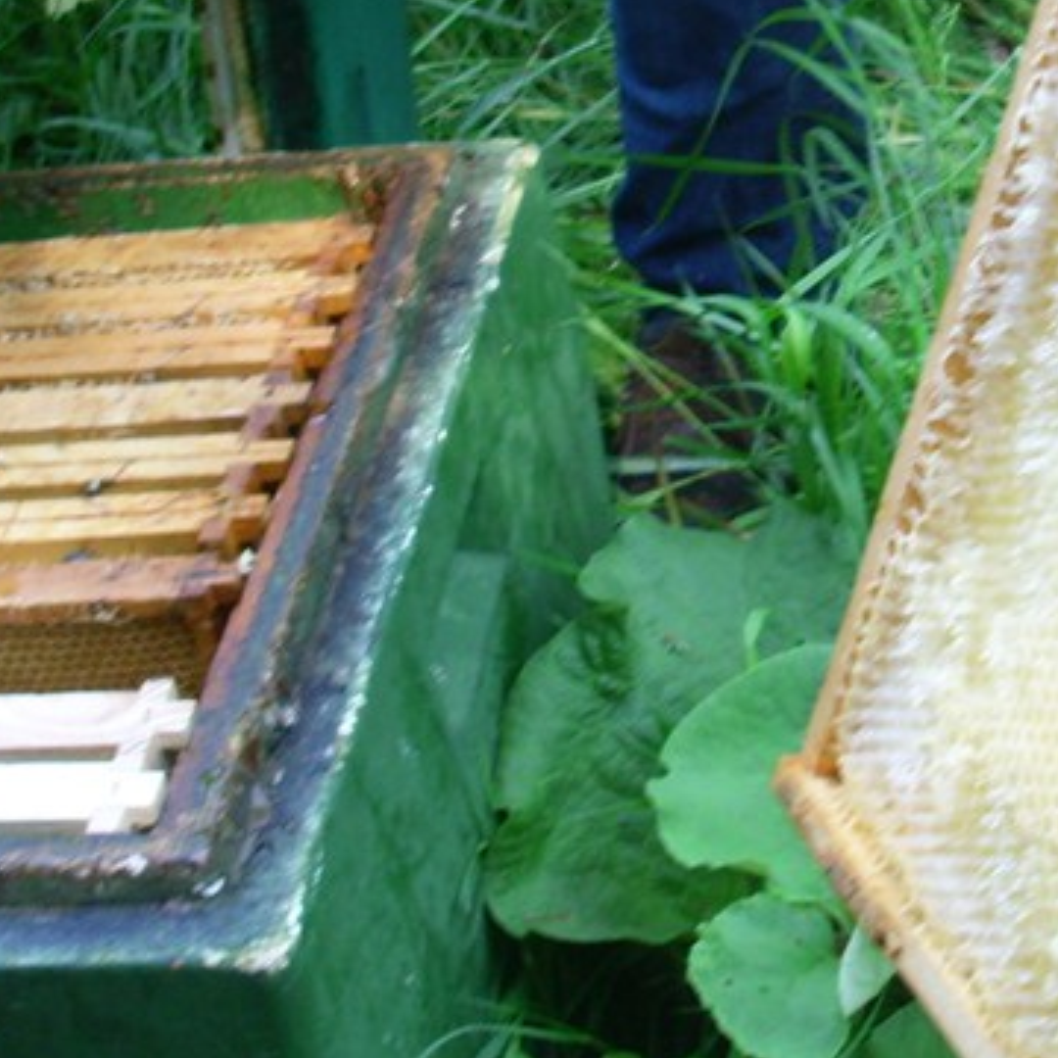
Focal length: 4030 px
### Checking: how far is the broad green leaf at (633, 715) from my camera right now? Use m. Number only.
1.42

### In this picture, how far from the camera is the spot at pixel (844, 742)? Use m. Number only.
1.33

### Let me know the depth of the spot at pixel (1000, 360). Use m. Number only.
1.32

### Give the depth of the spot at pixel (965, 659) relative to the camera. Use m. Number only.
1.30

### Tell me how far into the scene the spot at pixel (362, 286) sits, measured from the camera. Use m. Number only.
1.42

